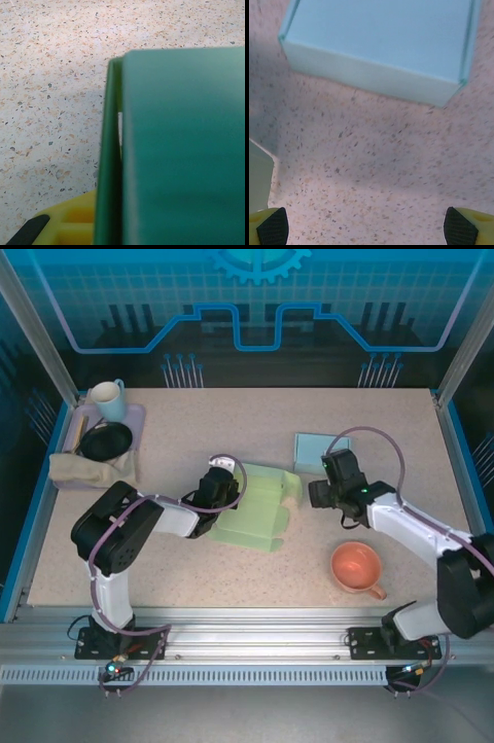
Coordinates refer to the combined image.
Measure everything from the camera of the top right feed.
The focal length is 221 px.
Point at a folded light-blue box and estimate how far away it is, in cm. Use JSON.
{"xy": [379, 40], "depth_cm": 17.4}
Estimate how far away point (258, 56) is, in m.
0.211
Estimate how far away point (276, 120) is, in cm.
19.8
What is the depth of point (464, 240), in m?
0.076
